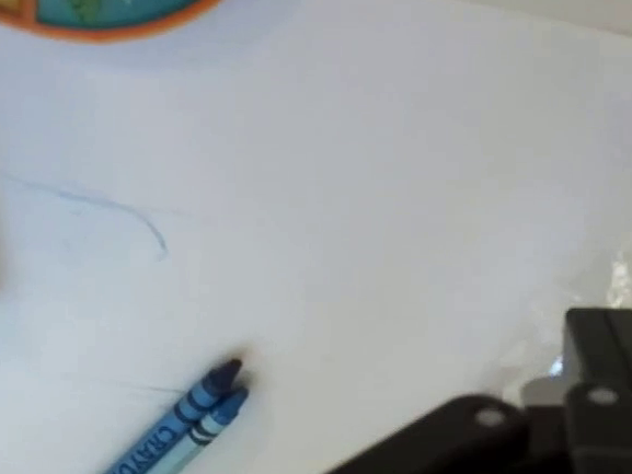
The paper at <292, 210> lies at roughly 21 centimeters from the camera.
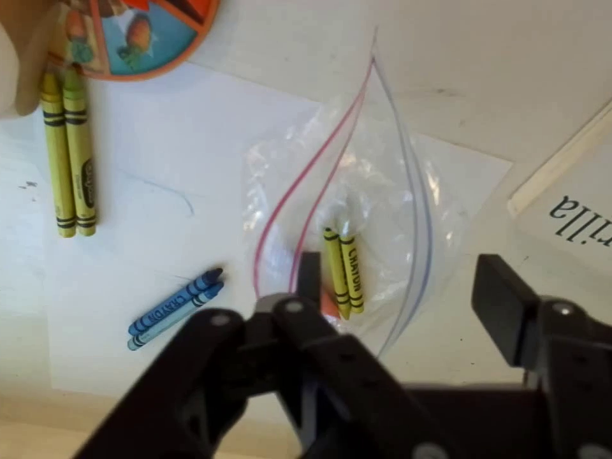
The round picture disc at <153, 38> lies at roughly 18 centimeters from the camera.
